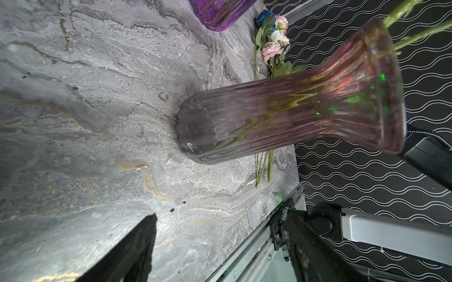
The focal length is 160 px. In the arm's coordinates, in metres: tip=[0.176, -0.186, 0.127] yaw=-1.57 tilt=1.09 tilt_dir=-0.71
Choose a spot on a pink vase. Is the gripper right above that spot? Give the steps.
Pink vase: at (341, 100)
Where the gripper would land: (134, 204)
Error right in the picture ≈ 0.050 m
Error up in the picture ≈ 0.074 m
Picture right, in the arm's axes = (cos(yaw), sin(yaw)) = (cos(-1.57), sin(-1.57)) = (0.001, -1.000)
Picture up, in the arm's axes = (-sin(yaw), cos(yaw)) = (1.000, 0.001)
Move = error right · picture right + error up · picture up = 0.050 · (0.001, -1.000) + 0.074 · (1.000, 0.001) = (0.074, -0.050) m
Goal = tip + move = (0.176, -0.186) + (0.074, -0.050) = (0.250, -0.236) m
Length of the move = √(0.074² + (-0.050)²) = 0.089 m
Lined up (within 0.02 m)? 0.089 ≥ 0.02, so no
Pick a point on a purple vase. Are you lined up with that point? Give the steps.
Purple vase: at (217, 13)
Where the gripper would land: (134, 204)
Error right in the picture ≈ 0.085 m
Error up in the picture ≈ 0.297 m
Picture right, in the arm's axes = (cos(yaw), sin(yaw)) = (cos(-1.57), sin(-1.57)) = (0.001, -1.000)
Picture up, in the arm's axes = (-sin(yaw), cos(yaw)) = (1.000, 0.001)
Move = error right · picture right + error up · picture up = 0.085 · (0.001, -1.000) + 0.297 · (1.000, 0.001) = (0.297, -0.085) m
Goal = tip + move = (0.176, -0.186) + (0.297, -0.085) = (0.473, -0.271) m
Length of the move = √(0.297² + (-0.085)²) = 0.309 m
Lined up (within 0.02 m)? 0.309 ≥ 0.02, so no
